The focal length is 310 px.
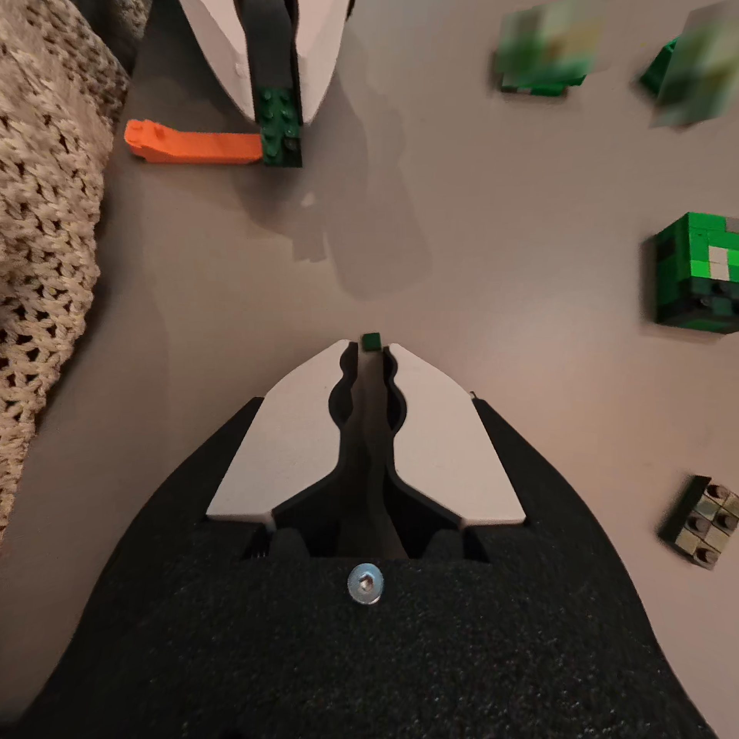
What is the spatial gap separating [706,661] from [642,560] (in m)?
0.039

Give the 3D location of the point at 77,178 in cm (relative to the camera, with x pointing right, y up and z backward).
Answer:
(-12.3, 8.0, -13.0)

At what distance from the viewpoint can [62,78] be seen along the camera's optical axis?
139mm

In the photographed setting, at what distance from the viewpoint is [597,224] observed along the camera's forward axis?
0.158 m

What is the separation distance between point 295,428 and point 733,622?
0.187 meters

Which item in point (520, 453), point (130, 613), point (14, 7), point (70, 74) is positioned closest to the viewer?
point (130, 613)

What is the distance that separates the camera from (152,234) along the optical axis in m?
0.163

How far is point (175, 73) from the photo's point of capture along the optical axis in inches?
7.23

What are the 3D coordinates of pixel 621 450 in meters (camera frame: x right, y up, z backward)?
(0.110, -0.036, -0.136)

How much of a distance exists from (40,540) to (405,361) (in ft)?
0.570

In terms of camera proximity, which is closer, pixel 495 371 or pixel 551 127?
pixel 495 371

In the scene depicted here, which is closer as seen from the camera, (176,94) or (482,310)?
(482,310)

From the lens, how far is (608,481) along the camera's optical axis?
0.438 feet

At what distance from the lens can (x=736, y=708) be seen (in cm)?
11.6

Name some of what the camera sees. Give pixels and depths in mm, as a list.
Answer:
- plate (280, 127): 130 mm
- orange brick separator (192, 147): 166 mm
- tiny dark green tile (369, 342): 145 mm
- small studded block (699, 520): 122 mm

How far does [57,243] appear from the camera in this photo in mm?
123

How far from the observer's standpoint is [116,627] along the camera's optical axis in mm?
47

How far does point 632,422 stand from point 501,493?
11.3 cm
